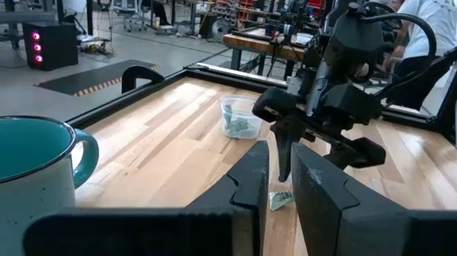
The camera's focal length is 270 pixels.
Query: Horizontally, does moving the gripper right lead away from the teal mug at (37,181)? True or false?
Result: True.
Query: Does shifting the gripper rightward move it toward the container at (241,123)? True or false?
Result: False.
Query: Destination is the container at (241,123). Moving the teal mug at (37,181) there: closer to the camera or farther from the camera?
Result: Farther.
